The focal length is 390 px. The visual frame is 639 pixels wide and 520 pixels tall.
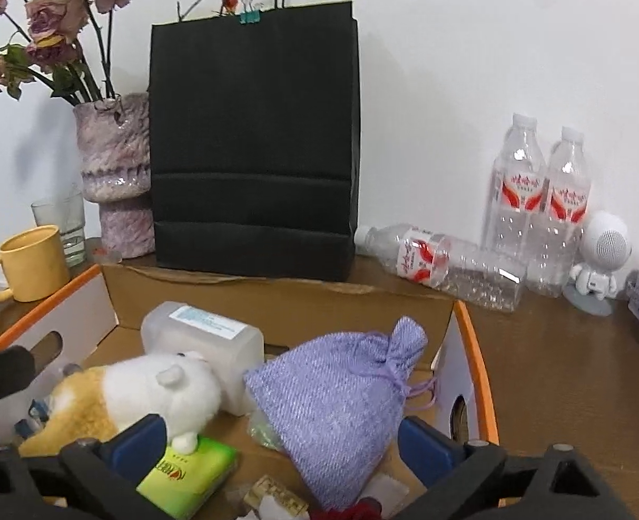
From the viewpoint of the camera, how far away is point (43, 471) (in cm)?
6.3

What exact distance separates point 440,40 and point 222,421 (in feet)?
1.63

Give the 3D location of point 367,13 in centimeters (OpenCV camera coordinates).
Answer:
(6.9, -32.8, 44.2)

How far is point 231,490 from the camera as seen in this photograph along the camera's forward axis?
0.20 m

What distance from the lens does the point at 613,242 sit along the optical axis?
40.5cm

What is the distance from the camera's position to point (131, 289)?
0.34 m

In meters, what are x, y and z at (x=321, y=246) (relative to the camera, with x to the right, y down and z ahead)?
(0.003, -0.016, 0.450)

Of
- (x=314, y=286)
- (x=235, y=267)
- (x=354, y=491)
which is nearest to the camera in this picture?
(x=354, y=491)

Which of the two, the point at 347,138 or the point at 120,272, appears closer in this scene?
the point at 120,272

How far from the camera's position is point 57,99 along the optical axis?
0.58m

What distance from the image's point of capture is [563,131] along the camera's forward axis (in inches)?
16.27

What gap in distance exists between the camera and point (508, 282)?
408 mm

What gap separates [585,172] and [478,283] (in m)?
0.21

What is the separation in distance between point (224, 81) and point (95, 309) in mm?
285

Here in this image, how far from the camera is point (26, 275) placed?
40.1 centimetres

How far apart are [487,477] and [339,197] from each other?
0.38 m

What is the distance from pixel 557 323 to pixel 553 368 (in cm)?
10.5

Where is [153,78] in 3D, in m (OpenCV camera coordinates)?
(-0.195, -0.232, 0.415)

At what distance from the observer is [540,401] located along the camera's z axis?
28.4cm

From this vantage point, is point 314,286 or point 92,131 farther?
point 92,131

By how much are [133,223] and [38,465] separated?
1.669 ft

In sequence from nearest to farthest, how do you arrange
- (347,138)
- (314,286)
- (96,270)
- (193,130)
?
(314,286) < (96,270) < (347,138) < (193,130)

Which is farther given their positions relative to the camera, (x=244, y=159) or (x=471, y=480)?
(x=244, y=159)
